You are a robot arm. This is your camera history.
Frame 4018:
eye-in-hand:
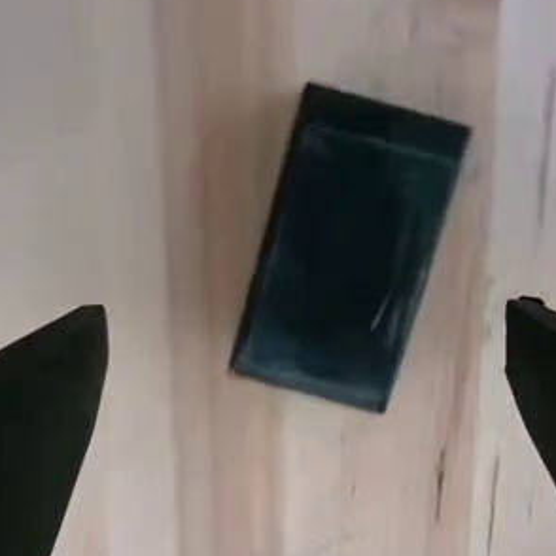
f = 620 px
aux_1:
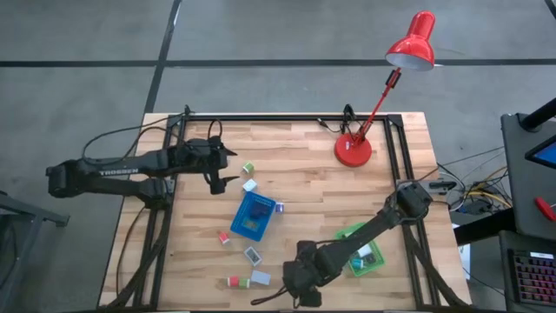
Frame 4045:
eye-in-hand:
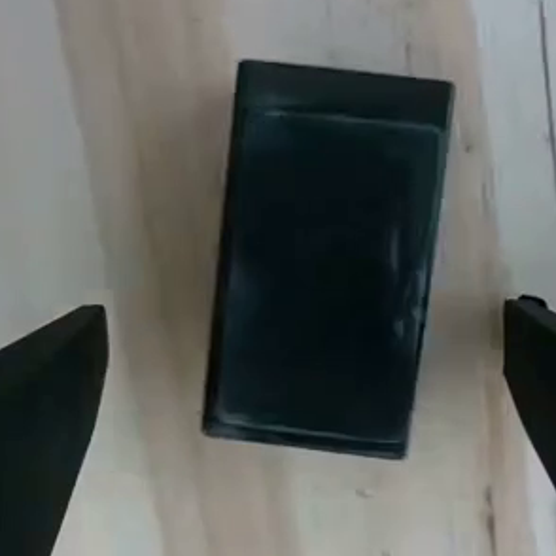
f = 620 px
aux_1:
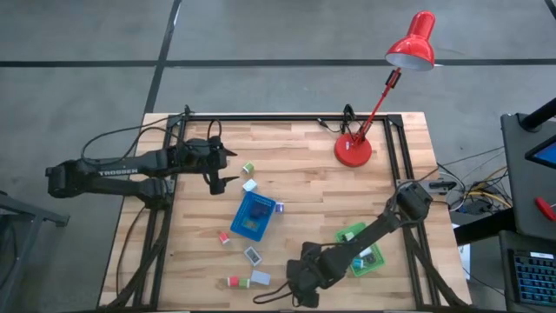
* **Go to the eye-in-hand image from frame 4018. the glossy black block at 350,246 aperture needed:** 3 cm
